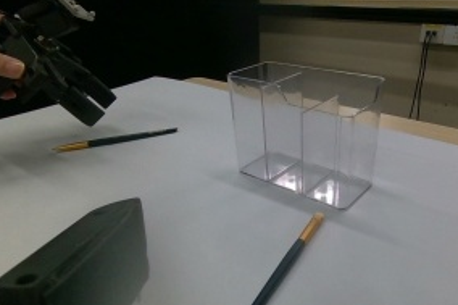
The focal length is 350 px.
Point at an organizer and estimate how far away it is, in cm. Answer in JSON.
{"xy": [305, 110], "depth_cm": 27.4}
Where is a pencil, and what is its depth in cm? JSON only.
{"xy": [289, 259], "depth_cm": 24.6}
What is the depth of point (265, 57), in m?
1.886
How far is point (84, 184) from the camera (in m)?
0.354
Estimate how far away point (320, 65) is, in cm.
171.6
